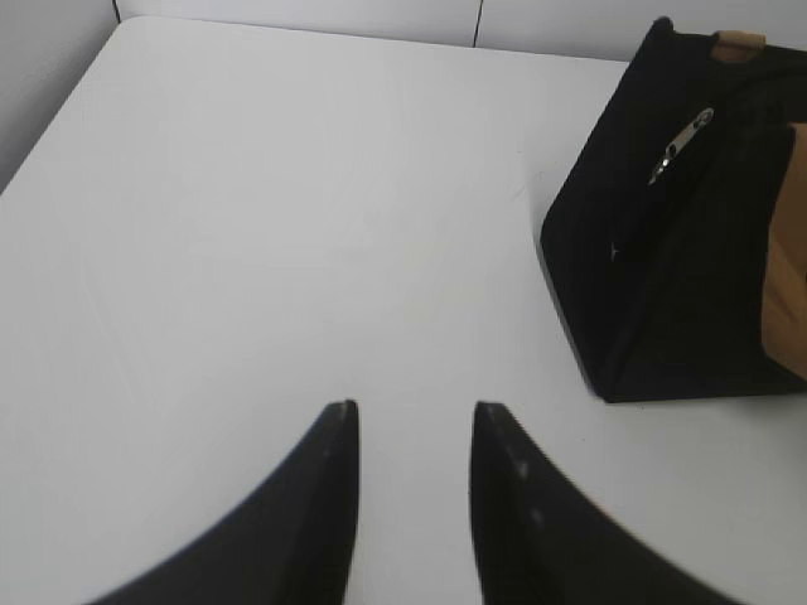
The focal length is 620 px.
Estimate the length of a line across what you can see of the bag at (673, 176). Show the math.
Physical size ≈ 21.8 cm
Edges: (673, 30), (673, 397)
Size in pixels = 397 - 30 = 367 px
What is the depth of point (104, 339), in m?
0.391
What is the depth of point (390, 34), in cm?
70.4
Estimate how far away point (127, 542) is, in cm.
31.3
